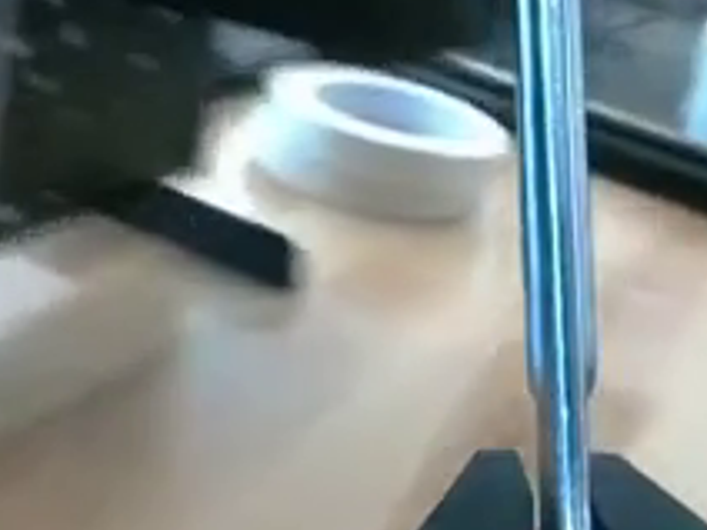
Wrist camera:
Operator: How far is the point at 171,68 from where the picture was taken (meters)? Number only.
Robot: 0.388
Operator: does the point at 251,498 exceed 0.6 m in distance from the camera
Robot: No
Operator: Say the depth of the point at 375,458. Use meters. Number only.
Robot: 0.311
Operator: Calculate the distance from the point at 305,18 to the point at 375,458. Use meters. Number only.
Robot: 0.124
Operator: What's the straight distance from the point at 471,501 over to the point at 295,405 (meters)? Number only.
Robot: 0.240
